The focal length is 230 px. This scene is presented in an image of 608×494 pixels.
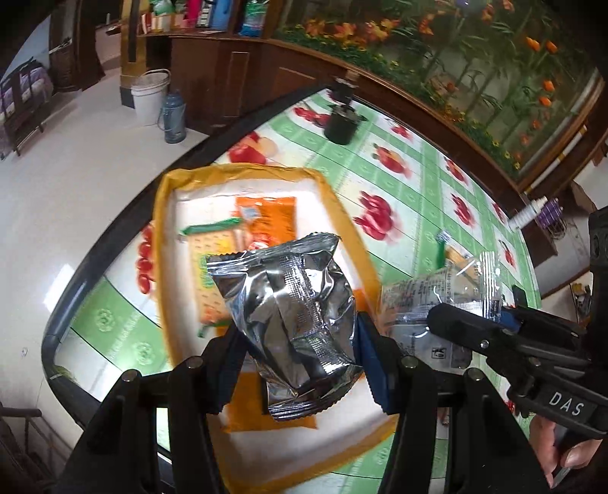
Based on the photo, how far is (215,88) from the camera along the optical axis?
3.540 feet

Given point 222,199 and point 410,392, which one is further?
point 222,199

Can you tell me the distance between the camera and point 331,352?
0.098 m

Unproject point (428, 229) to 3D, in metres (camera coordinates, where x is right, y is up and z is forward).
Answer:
(0.213, 0.044, 0.353)

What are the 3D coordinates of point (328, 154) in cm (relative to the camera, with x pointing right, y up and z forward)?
(4.5, 17.1, 36.7)

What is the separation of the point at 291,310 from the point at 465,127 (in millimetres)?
1458

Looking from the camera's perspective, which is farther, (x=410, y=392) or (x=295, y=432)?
(x=295, y=432)

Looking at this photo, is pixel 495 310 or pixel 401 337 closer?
pixel 495 310

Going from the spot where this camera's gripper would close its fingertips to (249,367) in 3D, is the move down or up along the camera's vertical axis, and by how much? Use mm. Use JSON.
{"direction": "down", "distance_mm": 54}

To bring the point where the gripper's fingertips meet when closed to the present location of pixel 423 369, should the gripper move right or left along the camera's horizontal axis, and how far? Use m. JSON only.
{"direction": "right", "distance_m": 0.045}

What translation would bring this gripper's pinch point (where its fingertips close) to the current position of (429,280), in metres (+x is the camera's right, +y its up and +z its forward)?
(0.083, 0.018, 0.005)

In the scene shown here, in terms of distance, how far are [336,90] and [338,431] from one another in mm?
679

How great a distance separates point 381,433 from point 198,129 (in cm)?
178.3

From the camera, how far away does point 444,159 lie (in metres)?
0.541

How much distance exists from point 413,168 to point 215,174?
0.412 meters

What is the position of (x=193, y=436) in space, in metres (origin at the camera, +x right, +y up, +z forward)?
(-0.029, -0.048, 0.043)

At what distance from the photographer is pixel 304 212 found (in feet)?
0.933

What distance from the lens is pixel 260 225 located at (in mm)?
207

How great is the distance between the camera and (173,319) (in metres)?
0.161

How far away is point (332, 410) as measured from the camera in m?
0.182

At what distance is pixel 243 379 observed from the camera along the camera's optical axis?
160 millimetres

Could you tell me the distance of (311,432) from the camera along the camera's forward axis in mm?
165

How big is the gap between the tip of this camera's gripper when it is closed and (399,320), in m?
0.069

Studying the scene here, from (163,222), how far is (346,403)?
23.8 cm

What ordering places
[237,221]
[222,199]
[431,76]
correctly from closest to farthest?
[237,221], [222,199], [431,76]

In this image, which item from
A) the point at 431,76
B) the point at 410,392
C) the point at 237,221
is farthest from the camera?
the point at 431,76

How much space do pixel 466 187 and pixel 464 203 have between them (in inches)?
4.03
